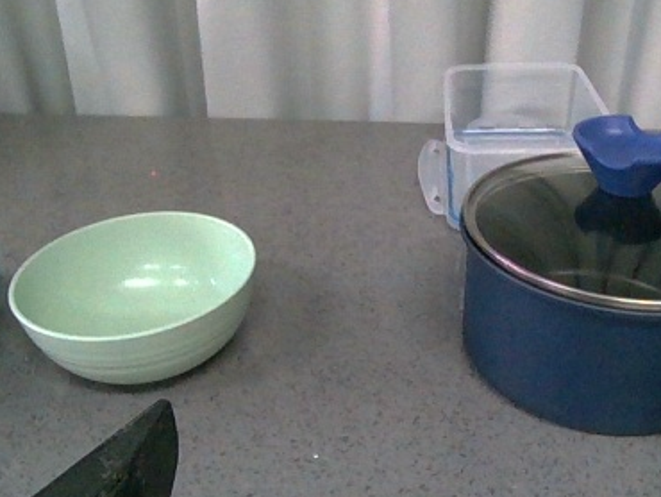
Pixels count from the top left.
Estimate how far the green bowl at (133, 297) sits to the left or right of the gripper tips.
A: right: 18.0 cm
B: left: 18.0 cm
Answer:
B
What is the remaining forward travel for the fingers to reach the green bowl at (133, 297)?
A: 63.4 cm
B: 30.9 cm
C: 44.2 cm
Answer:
B
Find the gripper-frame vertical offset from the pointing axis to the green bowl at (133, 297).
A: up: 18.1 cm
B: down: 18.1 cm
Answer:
B
